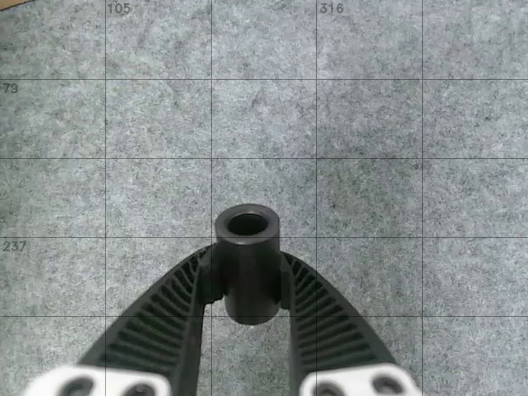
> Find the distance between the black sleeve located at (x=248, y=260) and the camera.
113 mm.
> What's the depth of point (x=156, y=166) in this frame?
235 mm.
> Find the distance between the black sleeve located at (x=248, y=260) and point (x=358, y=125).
153 mm.
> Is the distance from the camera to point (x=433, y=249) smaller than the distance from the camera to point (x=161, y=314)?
No.
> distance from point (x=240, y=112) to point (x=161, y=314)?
166 mm.
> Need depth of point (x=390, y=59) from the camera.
242 mm.
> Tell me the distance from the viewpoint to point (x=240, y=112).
239 mm.
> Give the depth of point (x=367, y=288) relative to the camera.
224 mm.
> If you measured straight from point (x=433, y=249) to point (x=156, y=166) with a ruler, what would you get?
179 mm.
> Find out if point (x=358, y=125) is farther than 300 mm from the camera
No.
